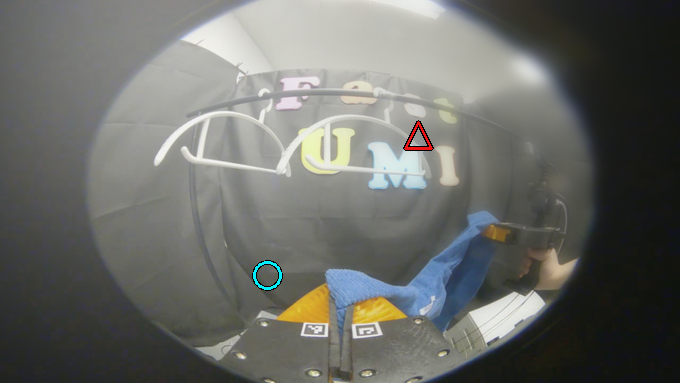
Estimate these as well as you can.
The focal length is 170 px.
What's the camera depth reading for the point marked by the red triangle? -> The point marked by the red triangle sits about 98.6 cm away.
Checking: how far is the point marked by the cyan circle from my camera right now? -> I'd say 87.5 cm.
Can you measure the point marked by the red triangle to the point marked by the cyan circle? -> roughly 142.2 cm
